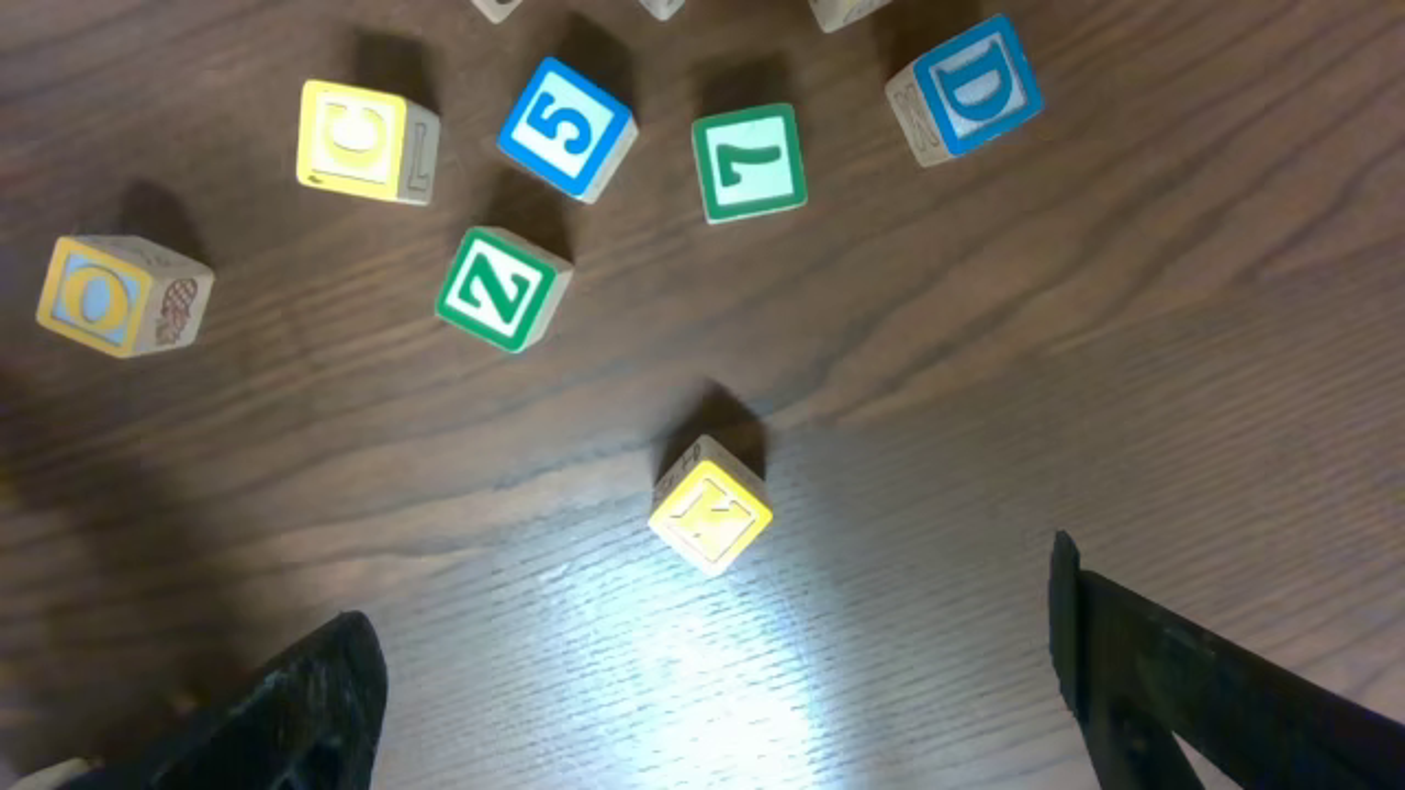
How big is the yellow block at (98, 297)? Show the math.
Actual size: about 2.9 cm
Endpoints: (46, 278), (140, 314)
Apparent size = sqrt((140 - 46)^2 + (314 - 278)^2) = 101 px
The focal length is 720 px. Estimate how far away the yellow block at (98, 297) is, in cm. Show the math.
Depth = focal length * actual size / apparent size = 720 * 2.9 / 101 = 20.7 cm
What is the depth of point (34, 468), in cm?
26.0
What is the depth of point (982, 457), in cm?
26.2
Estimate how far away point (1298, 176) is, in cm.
24.3
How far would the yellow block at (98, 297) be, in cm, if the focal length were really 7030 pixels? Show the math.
Depth = focal length * actual size / apparent size = 7030 * 2.9 / 101 = 201.9 cm
